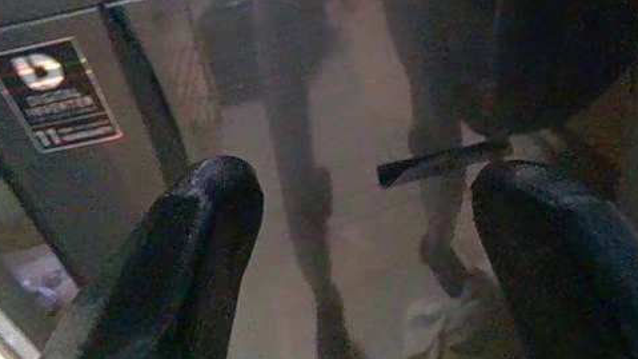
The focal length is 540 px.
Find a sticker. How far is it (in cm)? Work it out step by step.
Pixel: (45, 80)
Endpoints: (28, 46), (77, 145)
Apparent span = √((77 - 28)² + (145 - 46)²) = 110 px
Real span ≈ 5.6 cm
Distance from the camera = focal length · real span / apparent span = 540 · 5.6 / 110 = 27.5 cm
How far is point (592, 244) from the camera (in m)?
0.067
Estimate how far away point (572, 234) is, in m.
0.070
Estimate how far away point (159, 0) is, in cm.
25.0
